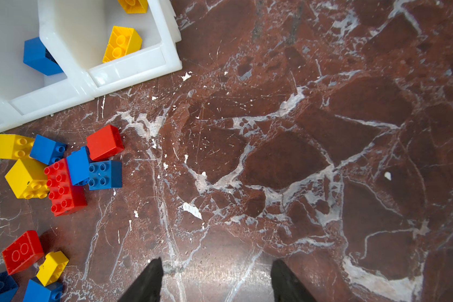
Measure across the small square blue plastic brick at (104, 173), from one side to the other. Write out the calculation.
Real size ≈ 3.1 cm
Edge pixels: (103, 161), (106, 188)
Size in the image = √((106 - 103)² + (188 - 161)²) = 27 px
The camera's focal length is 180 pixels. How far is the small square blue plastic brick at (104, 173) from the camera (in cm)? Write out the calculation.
Depth = focal length · real size / size in the image = 180 · 3.1 / 27 = 20.7 cm
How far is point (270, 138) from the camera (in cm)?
20.5
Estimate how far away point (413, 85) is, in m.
0.181
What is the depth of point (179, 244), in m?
0.214
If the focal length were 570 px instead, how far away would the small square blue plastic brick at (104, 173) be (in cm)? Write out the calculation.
Depth = focal length · real size / size in the image = 570 · 3.1 / 27 = 65.4 cm
